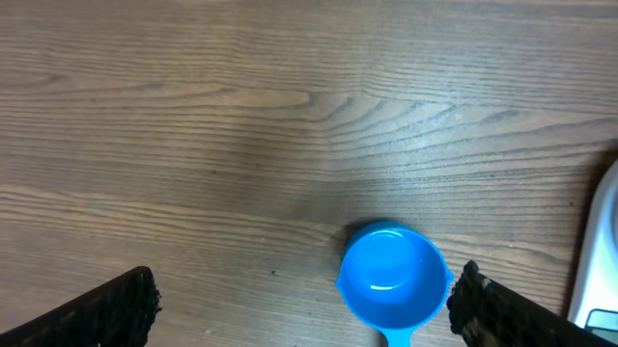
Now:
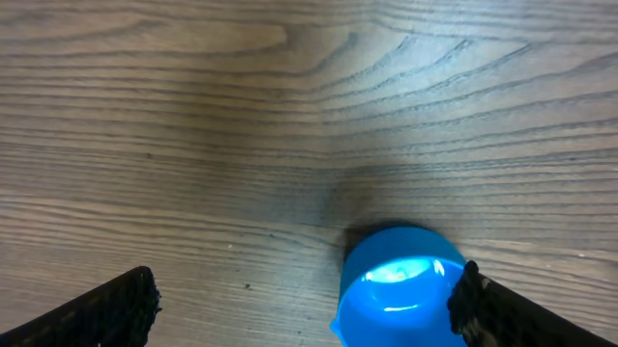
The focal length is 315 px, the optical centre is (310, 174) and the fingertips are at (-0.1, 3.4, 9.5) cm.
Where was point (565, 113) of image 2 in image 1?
[482, 146]
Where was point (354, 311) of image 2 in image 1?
[351, 284]
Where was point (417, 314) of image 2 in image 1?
[399, 291]
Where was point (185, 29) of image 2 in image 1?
[249, 93]
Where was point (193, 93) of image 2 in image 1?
[249, 130]
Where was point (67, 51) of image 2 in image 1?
[173, 105]
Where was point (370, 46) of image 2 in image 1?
[360, 105]
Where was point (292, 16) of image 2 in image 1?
[313, 87]
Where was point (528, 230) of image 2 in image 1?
[472, 227]
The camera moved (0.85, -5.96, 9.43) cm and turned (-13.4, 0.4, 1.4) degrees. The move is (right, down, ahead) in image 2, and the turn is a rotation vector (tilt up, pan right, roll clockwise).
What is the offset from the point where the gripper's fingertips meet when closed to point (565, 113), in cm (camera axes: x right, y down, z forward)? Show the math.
Match in image 1: (482, 146)
Lens distortion: small
With the camera's turn undone = (482, 146) rotated by (13.4, -0.4, -1.4) degrees = (486, 65)
Shift in x = 486 − 565 = -79 px
Pixels from centre = 486 − 310 = 176 px
Depth = (focal length × move right − pixels from centre × move ahead) / shift = (315 × 0.85 − 176 × 9.43) / (-79) = (267.75 − 1659.68) / (-79) = -1391.93 / (-79) = 17.6 cm
Right of the camera ≈ 14.5 cm
Down from the camera ≈ -3.5 cm
From the fingertips = (right, down, depth) − fingertips = (14.5, -3.5, 17.6) − (-0.1, 3.4, 9.5) = (14.6, -6.9, 8.1) cm
Between the fingers? no
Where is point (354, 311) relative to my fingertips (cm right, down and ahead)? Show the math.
Match in image 1: (351, 284)
Lens distortion: small
With the camera's turn undone = (351, 284) rotated by (13.4, -0.4, -1.4) degrees = (348, 205)
Shift in y = 205 − 311 = -106 px
Pixels from centre = 205 − 174 = 31 px
Depth = (focal length × move down − pixels from centre × move ahead) / shift = (315 × (-5.96) − 31 × 9.43) / (-106) = (-1877.4 − 292.33) / (-106) = -2169.73 / (-106) = 20.5 cm
Right of the camera = (x − centre x) × depth / focal length = (354 − 310) × 20.5 / 315 = 2.9 cm
Down from the camera = (y − centre y) × depth / focal length = (311 − 174) × 20.5 / 315 = 8.9 cm
From the fingertips = (right, down, depth) − fingertips = (2.9, 8.9, 20.5) − (-0.1, 3.4, 9.5) = (3.0, 5.5, 11.0) cm
Between the fingers? no
